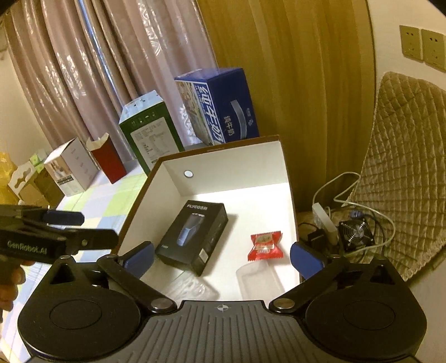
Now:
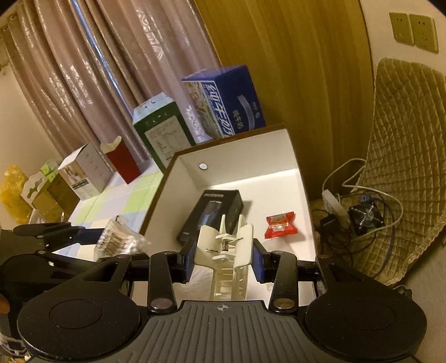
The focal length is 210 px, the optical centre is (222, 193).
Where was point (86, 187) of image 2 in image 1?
[71, 183]
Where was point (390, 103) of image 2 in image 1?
[391, 119]
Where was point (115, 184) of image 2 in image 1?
[99, 183]
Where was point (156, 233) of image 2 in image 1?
[133, 245]
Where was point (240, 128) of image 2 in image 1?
[231, 135]
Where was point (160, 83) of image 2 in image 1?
[155, 79]
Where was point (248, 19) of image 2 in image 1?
[250, 20]
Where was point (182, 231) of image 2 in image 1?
[160, 244]
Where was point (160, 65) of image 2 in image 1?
[157, 61]
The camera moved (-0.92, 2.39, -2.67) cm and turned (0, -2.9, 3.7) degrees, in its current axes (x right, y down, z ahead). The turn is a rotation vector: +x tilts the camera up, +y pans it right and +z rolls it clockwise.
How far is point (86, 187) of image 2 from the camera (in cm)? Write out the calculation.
Same point in image 1: (71, 183)
Lens distortion: too large to triangulate
Depth ≈ 70.8 cm
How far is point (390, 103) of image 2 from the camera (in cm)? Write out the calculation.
Same point in image 1: (391, 119)
Lens distortion: too large to triangulate
Depth ≈ 40.0 cm
